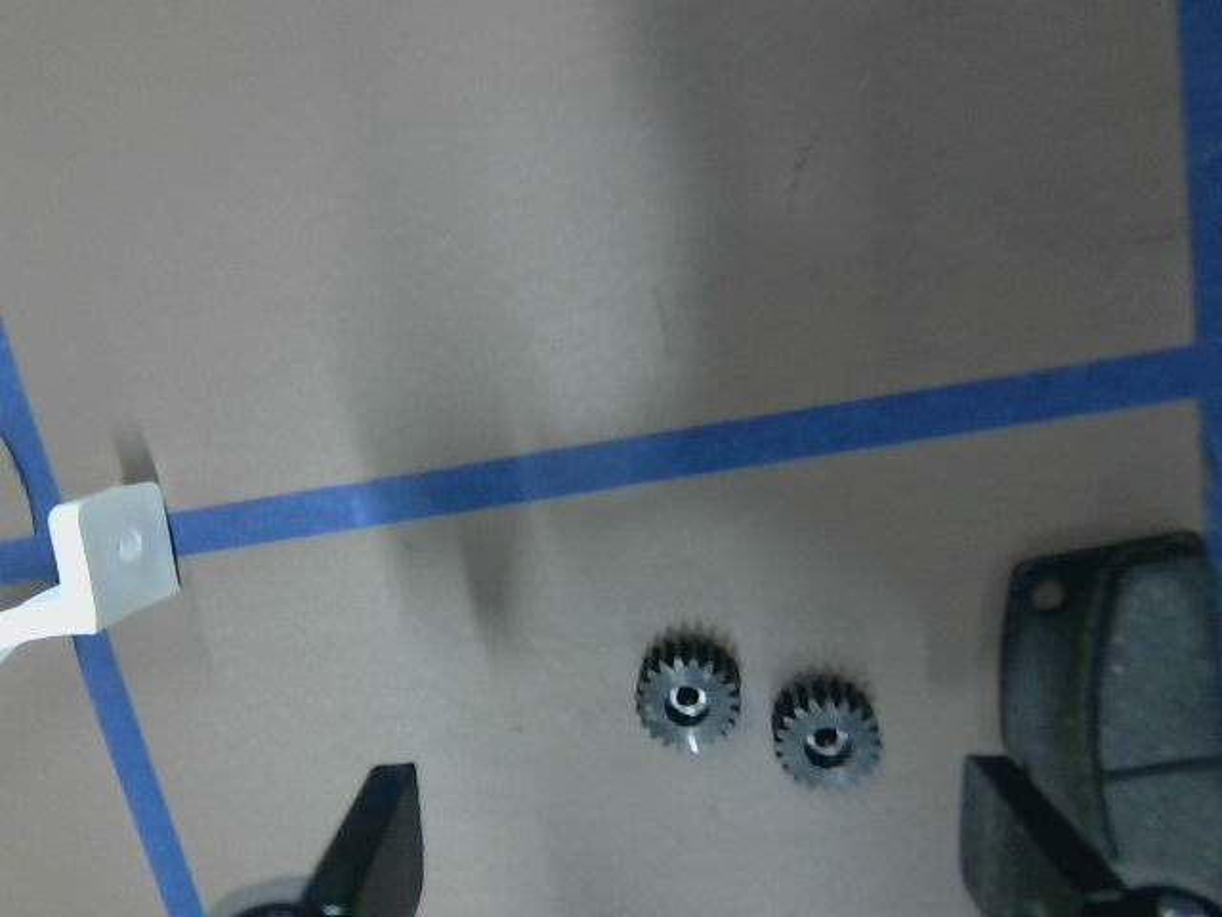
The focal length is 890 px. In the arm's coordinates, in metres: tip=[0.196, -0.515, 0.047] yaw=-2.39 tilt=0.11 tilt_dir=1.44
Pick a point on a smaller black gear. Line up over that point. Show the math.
Smaller black gear: at (825, 726)
Where the gripper would land: (688, 684)
Gap right in the image ≈ 0.031 m
Gap up in the image ≈ -0.010 m
Image right, in the arm's axes = (cos(yaw), sin(yaw)) = (cos(-2.39), sin(-2.39)) = (-0.731, -0.683)
Image up, in the arm's axes = (-sin(yaw), cos(yaw)) = (0.683, -0.731)
Move = gap right × image right + gap up × image up = 0.031 × (-0.731, -0.683) + (-0.010) × (0.683, -0.731) = (-0.029, -0.014) m
Target = tip + move = (0.196, -0.515) + (-0.029, -0.014) = (0.167, -0.529) m
Length of the move = √((-0.029)² + (-0.014)²) = 0.032 m
Lined up before the move (within 0.02 m)? 0.032 ≥ 0.02, so no
